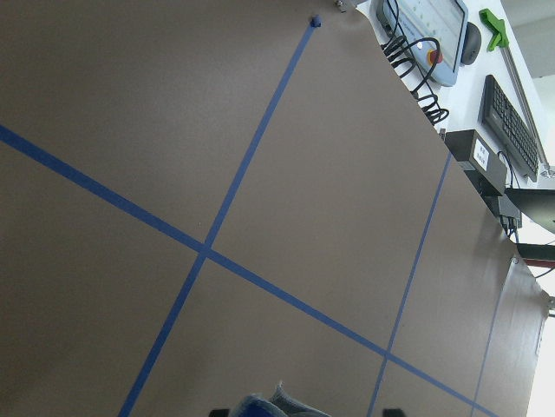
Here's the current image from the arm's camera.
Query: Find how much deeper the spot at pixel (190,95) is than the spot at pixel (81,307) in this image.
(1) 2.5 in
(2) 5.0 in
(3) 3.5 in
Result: (1) 2.5 in
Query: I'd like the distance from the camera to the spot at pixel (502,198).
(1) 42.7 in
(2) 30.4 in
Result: (1) 42.7 in
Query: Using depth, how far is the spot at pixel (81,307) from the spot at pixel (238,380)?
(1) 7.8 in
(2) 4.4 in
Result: (1) 7.8 in
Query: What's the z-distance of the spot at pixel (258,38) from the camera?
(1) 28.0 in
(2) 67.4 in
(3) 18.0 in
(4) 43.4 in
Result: (3) 18.0 in
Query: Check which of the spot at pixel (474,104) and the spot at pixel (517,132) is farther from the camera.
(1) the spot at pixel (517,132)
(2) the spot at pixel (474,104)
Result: (1) the spot at pixel (517,132)
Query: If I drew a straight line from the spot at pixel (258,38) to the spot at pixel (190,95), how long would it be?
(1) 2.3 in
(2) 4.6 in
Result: (2) 4.6 in
